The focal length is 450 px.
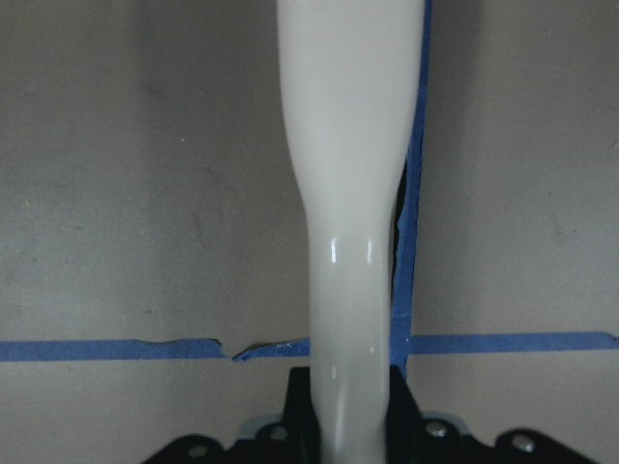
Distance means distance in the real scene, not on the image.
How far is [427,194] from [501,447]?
0.115 metres

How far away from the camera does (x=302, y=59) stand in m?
0.119

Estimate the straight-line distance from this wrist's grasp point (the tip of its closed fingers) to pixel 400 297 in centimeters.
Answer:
6.3

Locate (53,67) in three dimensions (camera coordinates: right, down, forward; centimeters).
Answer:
(-10.2, -6.6, 17.7)

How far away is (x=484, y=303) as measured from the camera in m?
0.212

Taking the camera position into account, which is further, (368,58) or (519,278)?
(519,278)

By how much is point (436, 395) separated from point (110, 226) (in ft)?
0.567

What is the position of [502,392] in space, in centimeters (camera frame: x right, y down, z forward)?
(9.6, 8.0, 22.5)

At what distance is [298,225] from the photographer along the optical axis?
0.198m

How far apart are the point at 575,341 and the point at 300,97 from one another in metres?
0.190

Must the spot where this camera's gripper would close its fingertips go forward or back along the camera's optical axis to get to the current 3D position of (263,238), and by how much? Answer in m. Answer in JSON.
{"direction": "forward", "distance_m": 0.038}

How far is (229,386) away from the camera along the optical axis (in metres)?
0.215

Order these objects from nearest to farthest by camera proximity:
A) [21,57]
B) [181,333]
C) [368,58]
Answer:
[368,58], [21,57], [181,333]

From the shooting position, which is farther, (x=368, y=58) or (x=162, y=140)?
(x=162, y=140)

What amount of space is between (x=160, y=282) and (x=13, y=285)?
63 millimetres

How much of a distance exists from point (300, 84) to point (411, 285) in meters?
0.119

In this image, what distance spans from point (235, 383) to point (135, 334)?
0.052 m

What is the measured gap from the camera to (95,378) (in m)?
0.209

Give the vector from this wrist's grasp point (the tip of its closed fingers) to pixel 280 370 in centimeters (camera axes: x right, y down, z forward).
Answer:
(-2.7, 0.8, 5.4)

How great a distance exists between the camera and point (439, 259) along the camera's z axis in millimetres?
206

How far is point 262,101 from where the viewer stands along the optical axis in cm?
18.5

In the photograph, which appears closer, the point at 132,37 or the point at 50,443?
the point at 132,37

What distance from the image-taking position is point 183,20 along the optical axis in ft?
0.577

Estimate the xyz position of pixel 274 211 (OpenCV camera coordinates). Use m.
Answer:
(-0.016, -0.010, 0.196)

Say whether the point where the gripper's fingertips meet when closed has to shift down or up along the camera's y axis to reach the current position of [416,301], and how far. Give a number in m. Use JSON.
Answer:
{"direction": "up", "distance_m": 0.026}

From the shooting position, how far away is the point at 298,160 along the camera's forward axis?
0.128m

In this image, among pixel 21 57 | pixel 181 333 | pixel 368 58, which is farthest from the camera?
pixel 181 333
